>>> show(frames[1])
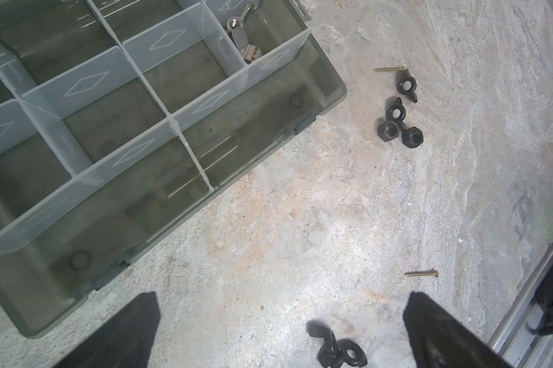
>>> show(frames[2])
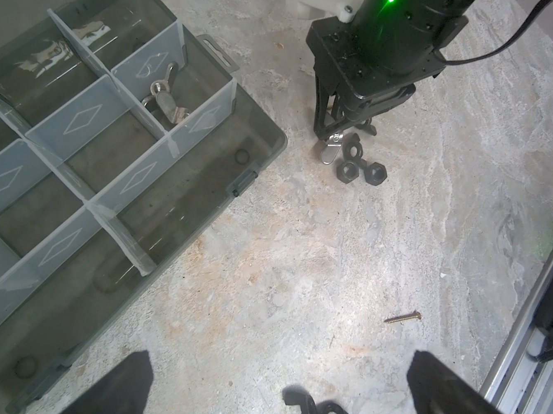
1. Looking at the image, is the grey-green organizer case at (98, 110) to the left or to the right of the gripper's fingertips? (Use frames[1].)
left
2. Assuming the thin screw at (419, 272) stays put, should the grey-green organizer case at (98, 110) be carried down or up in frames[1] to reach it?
down
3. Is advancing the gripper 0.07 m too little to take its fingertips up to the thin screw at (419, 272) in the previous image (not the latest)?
yes
